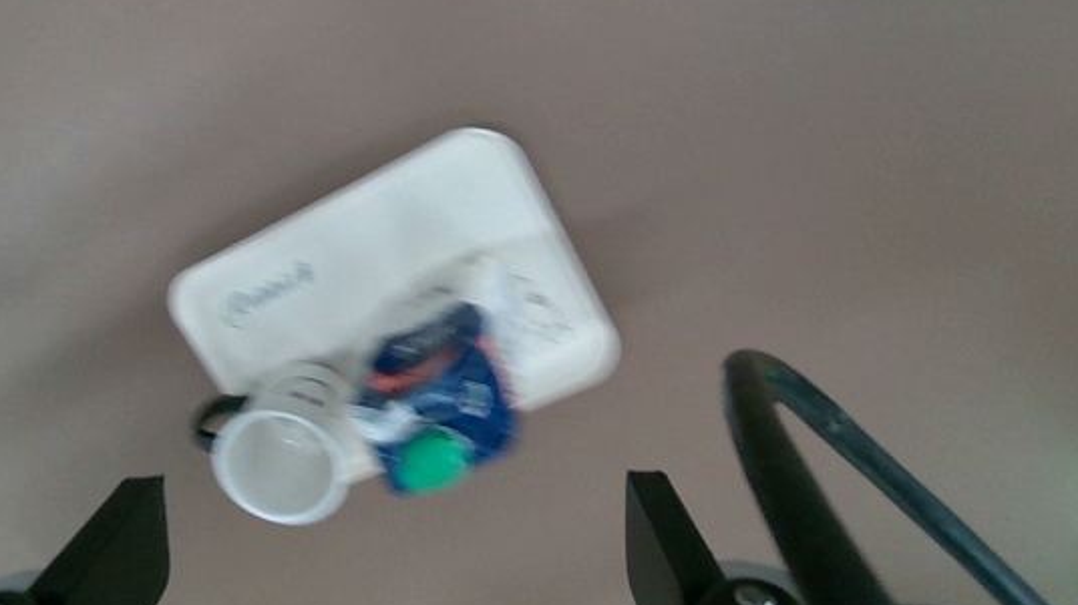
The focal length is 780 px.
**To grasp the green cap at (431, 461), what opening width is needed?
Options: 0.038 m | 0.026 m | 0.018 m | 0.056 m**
0.038 m

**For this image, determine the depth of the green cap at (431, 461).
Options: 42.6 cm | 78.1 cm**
42.6 cm

